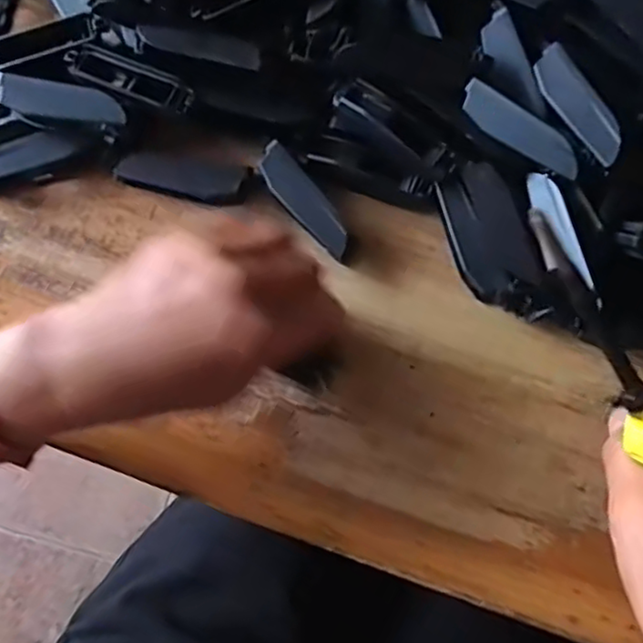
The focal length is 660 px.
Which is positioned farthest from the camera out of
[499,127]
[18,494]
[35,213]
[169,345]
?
[18,494]

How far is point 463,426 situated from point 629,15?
21.2 cm

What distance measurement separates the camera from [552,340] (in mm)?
334

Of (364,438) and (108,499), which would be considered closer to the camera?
(364,438)

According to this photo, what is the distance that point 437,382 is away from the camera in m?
0.33

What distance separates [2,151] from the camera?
34.0 cm

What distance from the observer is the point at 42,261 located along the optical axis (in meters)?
0.34

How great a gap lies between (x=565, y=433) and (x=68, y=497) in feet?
2.98

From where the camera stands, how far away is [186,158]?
0.34 m

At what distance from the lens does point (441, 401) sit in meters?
0.33

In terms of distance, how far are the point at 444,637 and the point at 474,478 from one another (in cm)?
18.7

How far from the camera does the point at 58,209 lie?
1.145 feet

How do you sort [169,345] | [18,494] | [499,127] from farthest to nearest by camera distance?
[18,494] > [499,127] > [169,345]

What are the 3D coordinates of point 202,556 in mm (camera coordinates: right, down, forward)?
(-79, 156, 439)

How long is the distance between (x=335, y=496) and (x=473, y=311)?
115 millimetres

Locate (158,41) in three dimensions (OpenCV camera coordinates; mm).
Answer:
(-82, -141, 334)

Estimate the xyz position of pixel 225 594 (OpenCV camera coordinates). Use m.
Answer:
(-0.063, 0.178, 0.431)

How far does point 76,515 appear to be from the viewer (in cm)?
104.0

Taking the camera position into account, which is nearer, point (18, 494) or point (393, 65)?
point (393, 65)

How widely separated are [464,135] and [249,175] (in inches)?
4.27

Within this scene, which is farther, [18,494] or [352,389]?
[18,494]

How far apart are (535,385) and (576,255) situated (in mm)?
69

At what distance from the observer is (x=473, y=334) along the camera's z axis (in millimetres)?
336
